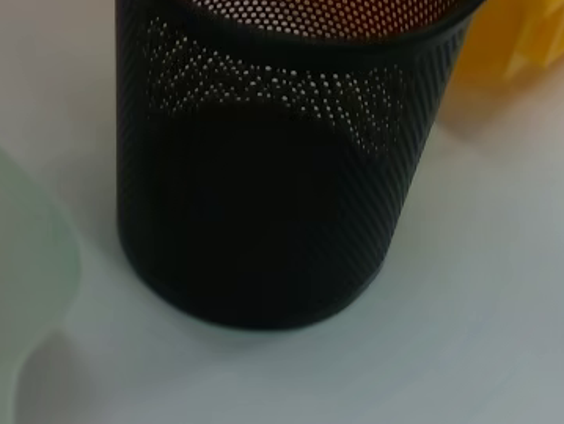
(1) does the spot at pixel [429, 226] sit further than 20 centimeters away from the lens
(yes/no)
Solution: Yes
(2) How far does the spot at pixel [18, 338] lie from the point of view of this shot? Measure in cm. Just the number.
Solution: 23.1
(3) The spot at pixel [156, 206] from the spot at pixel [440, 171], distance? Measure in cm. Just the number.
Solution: 10.8
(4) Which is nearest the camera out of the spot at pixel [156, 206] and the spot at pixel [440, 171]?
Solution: spot at pixel [156, 206]
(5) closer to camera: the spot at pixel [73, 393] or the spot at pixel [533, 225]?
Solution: spot at pixel [73, 393]
